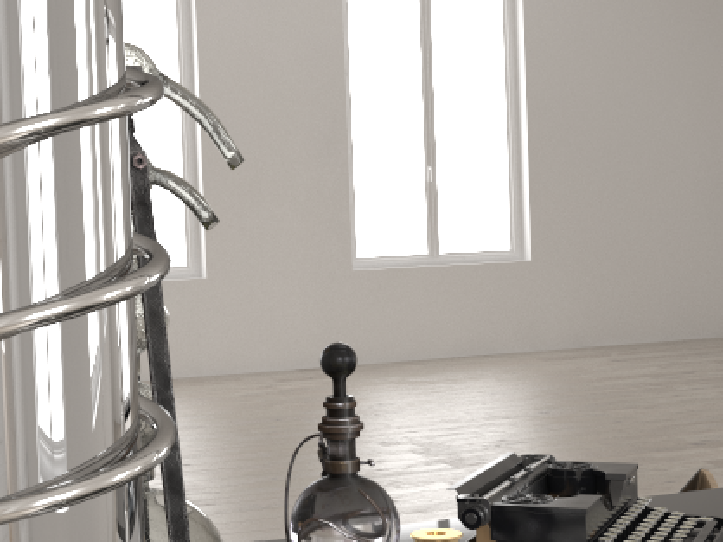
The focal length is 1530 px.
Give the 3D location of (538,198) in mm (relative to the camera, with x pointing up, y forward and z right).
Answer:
(663, 14128, 1602)

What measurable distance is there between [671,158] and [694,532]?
13.0m

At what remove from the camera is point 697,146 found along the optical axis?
14838 millimetres

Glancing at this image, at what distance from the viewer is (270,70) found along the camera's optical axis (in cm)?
1301

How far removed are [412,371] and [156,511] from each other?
11.3 metres

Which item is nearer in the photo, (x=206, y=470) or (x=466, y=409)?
(x=206, y=470)

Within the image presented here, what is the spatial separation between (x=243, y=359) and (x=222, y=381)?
65cm

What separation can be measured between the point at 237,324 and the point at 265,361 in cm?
40

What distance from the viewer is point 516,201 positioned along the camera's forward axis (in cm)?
1419

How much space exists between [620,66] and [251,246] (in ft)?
13.2

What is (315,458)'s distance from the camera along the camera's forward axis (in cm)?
836

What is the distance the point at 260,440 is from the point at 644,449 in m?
2.22

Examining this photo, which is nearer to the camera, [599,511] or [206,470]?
[599,511]

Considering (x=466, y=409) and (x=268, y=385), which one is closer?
(x=466, y=409)

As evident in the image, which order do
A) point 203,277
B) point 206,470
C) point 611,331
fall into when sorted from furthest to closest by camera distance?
1. point 611,331
2. point 203,277
3. point 206,470

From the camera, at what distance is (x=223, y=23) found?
1282 cm

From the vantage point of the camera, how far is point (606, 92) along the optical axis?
1440 cm

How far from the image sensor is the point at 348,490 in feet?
5.26

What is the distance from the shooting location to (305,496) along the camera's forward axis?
1.62m

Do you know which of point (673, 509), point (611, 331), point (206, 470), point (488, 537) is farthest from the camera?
point (611, 331)

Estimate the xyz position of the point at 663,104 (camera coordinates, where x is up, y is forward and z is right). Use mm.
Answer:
(1562, 14666, 2819)

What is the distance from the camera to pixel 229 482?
767 cm

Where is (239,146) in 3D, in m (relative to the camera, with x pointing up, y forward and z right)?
(1.05, 12.90, -1.04)
